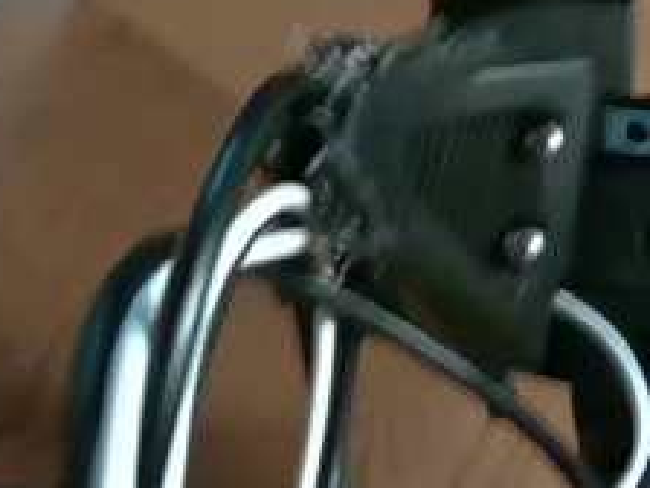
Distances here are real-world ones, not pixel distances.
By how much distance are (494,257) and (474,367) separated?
0.022 metres

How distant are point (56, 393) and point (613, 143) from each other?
16.53 inches

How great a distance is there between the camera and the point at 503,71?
0.538 ft

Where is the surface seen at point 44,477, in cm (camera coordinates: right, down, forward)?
(-14.2, 11.8, 49.5)

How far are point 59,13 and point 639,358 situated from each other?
0.842m

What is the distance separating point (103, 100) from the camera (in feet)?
2.753

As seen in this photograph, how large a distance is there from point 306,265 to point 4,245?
509 millimetres

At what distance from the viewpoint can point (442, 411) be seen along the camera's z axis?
2.424 ft

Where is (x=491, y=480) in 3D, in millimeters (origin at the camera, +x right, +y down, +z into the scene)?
(124, 174, 697)

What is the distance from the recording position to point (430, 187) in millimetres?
157

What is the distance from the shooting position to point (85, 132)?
30.74 inches

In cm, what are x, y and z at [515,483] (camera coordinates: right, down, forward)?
(14.4, 17.9, 71.0)

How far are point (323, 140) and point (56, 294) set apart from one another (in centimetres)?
50.1

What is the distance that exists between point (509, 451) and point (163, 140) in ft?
1.297

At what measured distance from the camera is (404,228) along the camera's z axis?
154 mm

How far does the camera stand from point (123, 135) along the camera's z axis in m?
0.808

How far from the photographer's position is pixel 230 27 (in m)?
0.957

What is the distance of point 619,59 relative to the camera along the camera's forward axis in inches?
7.97
